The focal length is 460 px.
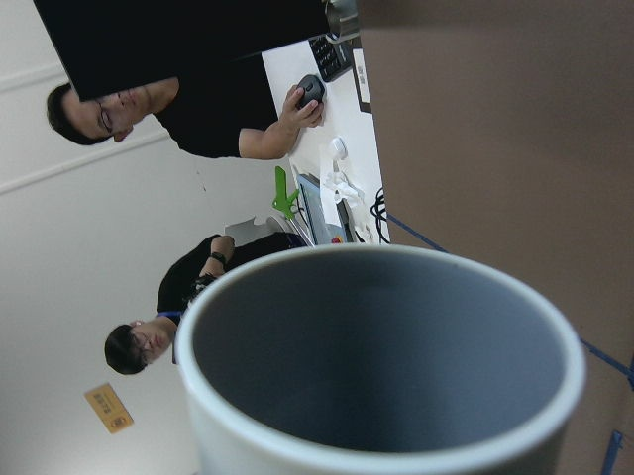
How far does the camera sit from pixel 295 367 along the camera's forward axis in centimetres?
13.7

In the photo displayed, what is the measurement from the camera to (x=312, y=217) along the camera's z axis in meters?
1.313

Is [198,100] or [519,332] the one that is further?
[198,100]

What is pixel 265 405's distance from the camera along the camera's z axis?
13.1 centimetres

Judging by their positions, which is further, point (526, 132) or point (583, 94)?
point (526, 132)

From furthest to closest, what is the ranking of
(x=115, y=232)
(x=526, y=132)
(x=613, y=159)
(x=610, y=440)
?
(x=115, y=232) > (x=610, y=440) > (x=526, y=132) > (x=613, y=159)

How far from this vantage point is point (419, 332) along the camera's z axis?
0.440 ft

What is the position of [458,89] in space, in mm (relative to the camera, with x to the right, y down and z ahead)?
(145, -152, 476)

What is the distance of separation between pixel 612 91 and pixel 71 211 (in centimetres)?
252.2

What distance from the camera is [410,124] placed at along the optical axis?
57.6 cm

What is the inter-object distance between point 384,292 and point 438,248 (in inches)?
20.75

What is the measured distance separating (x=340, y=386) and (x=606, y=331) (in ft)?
1.295

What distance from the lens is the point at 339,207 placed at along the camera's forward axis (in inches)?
43.83

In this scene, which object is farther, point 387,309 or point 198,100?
point 198,100

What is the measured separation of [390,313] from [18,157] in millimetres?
2563

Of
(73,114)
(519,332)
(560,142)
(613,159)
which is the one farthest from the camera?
(73,114)

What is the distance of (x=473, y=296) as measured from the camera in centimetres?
12.4

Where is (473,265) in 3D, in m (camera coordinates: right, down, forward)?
(0.042, 0.008, 0.124)

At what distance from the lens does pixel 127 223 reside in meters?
2.466

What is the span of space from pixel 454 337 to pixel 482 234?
439mm

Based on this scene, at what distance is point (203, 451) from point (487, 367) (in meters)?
0.076

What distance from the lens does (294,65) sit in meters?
1.054

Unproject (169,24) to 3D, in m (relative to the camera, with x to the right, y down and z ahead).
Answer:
(-0.170, -0.243, 0.525)
